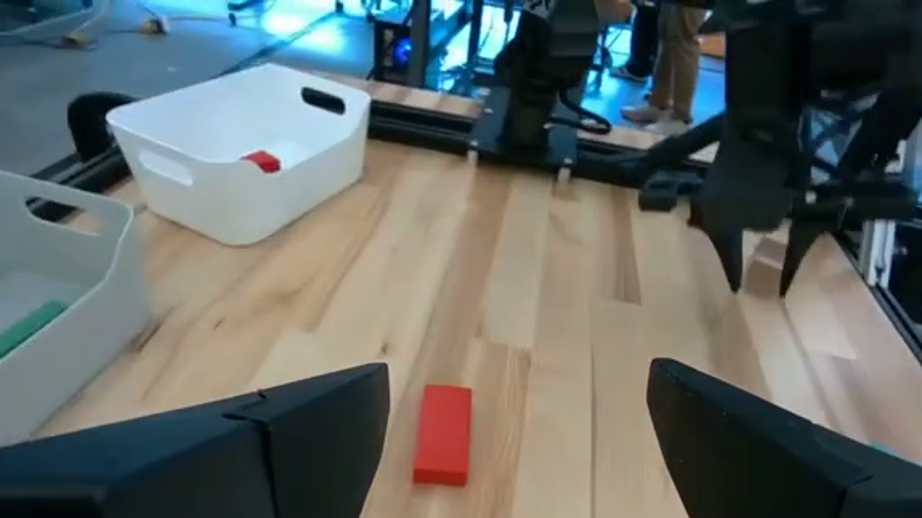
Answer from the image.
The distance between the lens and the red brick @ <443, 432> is 30.3 cm.
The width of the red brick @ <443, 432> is 3.1 cm.
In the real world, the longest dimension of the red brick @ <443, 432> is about 6.1 cm.
